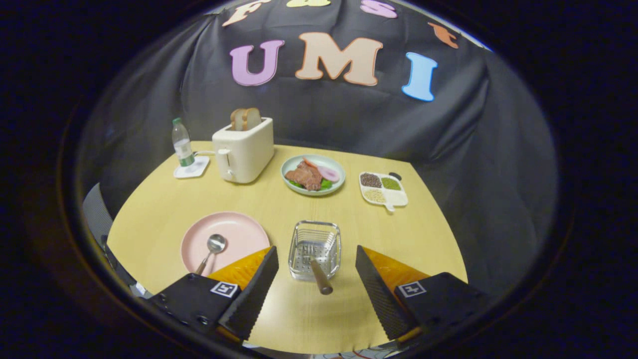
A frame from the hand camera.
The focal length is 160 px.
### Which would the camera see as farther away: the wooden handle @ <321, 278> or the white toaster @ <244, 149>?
white toaster

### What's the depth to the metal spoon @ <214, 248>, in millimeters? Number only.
262

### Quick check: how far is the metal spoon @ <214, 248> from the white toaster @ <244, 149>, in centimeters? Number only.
28.3

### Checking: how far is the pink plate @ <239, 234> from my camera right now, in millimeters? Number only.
313

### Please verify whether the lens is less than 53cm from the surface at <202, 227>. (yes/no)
Yes.

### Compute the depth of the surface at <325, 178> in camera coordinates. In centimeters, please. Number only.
48.8

